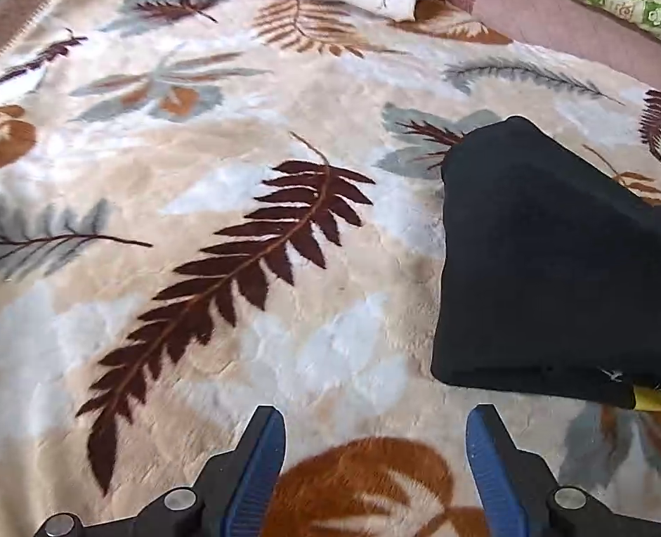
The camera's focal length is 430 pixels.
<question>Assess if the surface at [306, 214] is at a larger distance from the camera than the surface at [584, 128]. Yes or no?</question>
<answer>no</answer>
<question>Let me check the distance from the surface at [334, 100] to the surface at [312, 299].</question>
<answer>About 18.3 cm, straight-line.</answer>
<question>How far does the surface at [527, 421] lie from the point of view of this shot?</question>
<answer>I'd estimate 17.9 cm.</answer>
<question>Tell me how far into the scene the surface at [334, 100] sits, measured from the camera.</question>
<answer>I'd estimate 31.8 cm.</answer>
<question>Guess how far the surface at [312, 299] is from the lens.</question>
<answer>About 20.7 cm from the camera.</answer>
